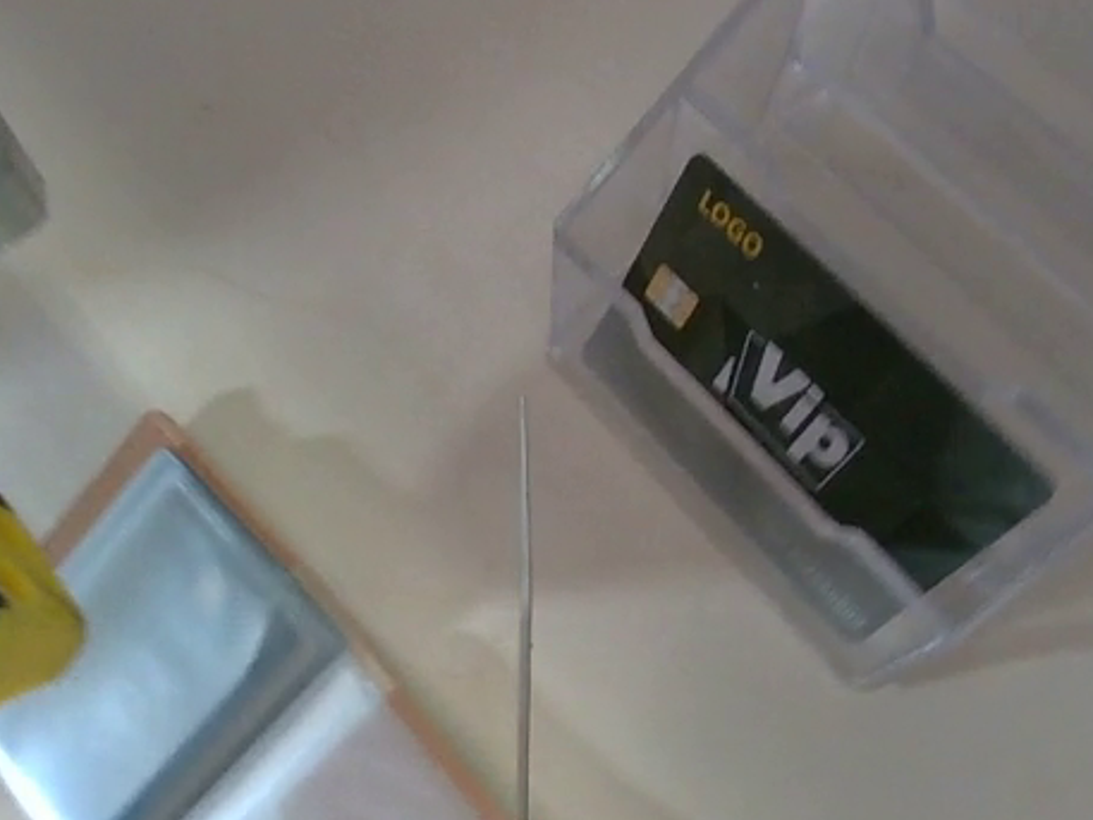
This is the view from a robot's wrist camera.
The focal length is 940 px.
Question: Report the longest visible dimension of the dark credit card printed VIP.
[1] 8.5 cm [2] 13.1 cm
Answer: 1

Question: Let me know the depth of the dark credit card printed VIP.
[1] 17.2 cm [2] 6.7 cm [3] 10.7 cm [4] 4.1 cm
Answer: 1

